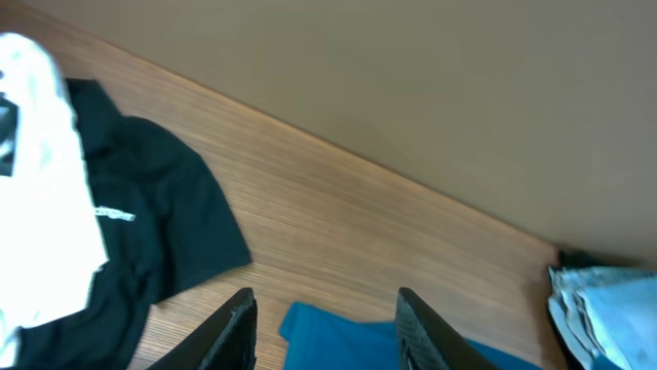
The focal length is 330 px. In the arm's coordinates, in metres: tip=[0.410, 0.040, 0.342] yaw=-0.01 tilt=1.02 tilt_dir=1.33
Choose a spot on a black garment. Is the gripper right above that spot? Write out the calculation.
Black garment: pixel (179, 245)
Going straight down, the gripper lands at: (220, 357)
Offset right in the image ≈ -0.071 m
Offset up in the image ≈ 0.125 m
Image right, in the arm's axes = (cos(yaw), sin(yaw)) = (cos(-0.01), sin(-0.01)) = (1.000, -0.010)
Image up, in the arm's axes = (-sin(yaw), cos(yaw)) = (0.010, 1.000)
Move = offset right × image right + offset up × image up = -0.071 × (1.000, -0.010) + 0.125 × (0.010, 1.000) = (-0.070, 0.126) m
Goal = tip + move = (0.410, 0.040) + (-0.070, 0.126) = (0.340, 0.166) m
Distance to move = √((-0.070)² + 0.126²) = 0.144 m
Lined up (within 0.02 m)? 0.144 ≥ 0.02, so no
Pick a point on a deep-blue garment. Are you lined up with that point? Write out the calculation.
Deep-blue garment: pixel (334, 343)
Going straight down, the gripper lands at: (220, 357)
Offset right in the image ≈ 0.141 m
Offset up in the image ≈ 0.020 m
Image right, in the arm's axes = (cos(yaw), sin(yaw)) = (cos(-0.01), sin(-0.01)) = (1.000, -0.010)
Image up, in the arm's axes = (-sin(yaw), cos(yaw)) = (0.010, 1.000)
Move = offset right × image right + offset up × image up = 0.141 × (1.000, -0.010) + 0.020 × (0.010, 1.000) = (0.141, 0.019) m
Goal = tip + move = (0.410, 0.040) + (0.141, 0.019) = (0.551, 0.059) m
Distance to move = √(0.141² + 0.019²) = 0.142 m
Lined up (within 0.02 m)? 0.142 ≥ 0.02, so no
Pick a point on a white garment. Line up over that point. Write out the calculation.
White garment: pixel (53, 256)
Going straight down, the gripper lands at: (220, 357)
Offset right in the image ≈ -0.191 m
Offset up in the image ≈ 0.091 m
Image right, in the arm's axes = (cos(yaw), sin(yaw)) = (cos(-0.01), sin(-0.01)) = (1.000, -0.010)
Image up, in the arm's axes = (-sin(yaw), cos(yaw)) = (0.010, 1.000)
Move = offset right × image right + offset up × image up = -0.191 × (1.000, -0.010) + 0.091 × (0.010, 1.000) = (-0.190, 0.093) m
Goal = tip + move = (0.410, 0.040) + (-0.190, 0.093) = (0.220, 0.133) m
Distance to move = √((-0.190)² + 0.093²) = 0.212 m
Lined up to begin with (within 0.02 m)? 0.212 ≥ 0.02, so no
